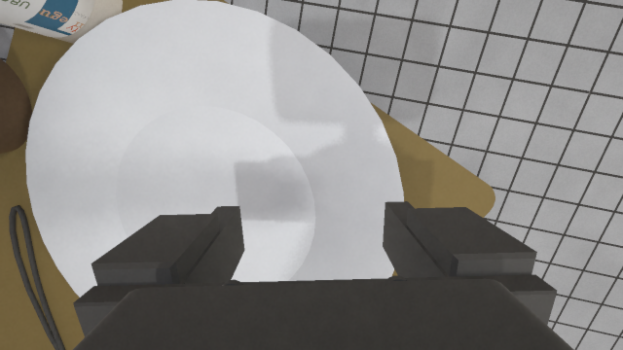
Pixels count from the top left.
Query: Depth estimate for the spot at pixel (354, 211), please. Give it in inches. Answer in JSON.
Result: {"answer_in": 5.2}
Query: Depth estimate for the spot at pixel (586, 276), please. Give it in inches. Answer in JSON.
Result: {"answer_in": 5.6}
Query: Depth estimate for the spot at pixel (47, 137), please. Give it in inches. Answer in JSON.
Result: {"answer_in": 5.5}
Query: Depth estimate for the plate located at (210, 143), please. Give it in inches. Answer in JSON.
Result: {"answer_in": 5.5}
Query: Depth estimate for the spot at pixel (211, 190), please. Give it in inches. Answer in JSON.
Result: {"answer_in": 5.8}
